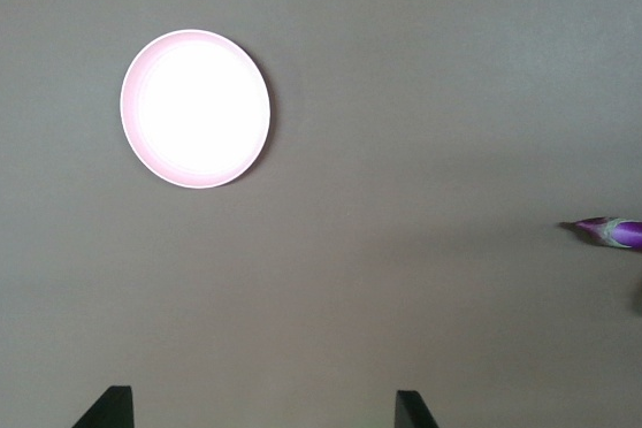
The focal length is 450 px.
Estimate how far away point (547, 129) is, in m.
0.57
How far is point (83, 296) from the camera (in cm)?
69.1
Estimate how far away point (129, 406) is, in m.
0.15
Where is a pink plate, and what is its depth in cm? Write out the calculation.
Position in the image: (195, 109)
Edges: (195, 30), (195, 186)
Size in the image = 186 - 30 = 156 px
Real size ≈ 19.5 cm
Depth = focal length · real size / size in the image = 450 · 19.5 / 156 = 56.2 cm
